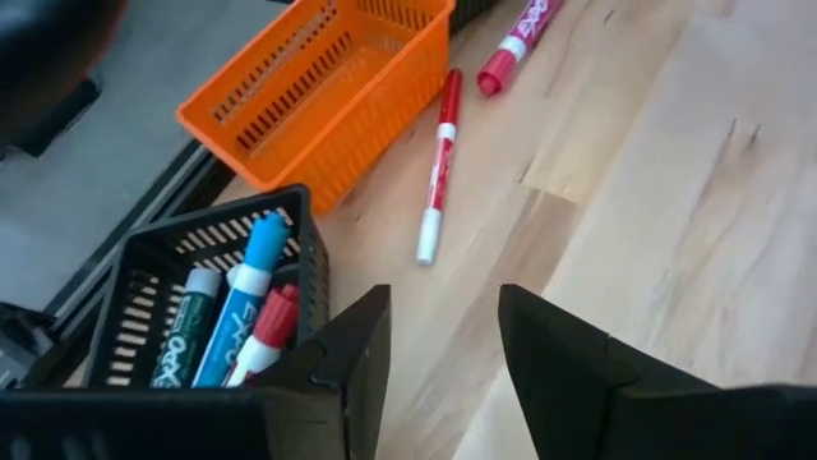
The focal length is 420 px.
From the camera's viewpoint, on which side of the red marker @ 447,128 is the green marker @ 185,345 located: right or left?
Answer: left
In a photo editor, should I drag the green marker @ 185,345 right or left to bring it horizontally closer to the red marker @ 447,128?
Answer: right
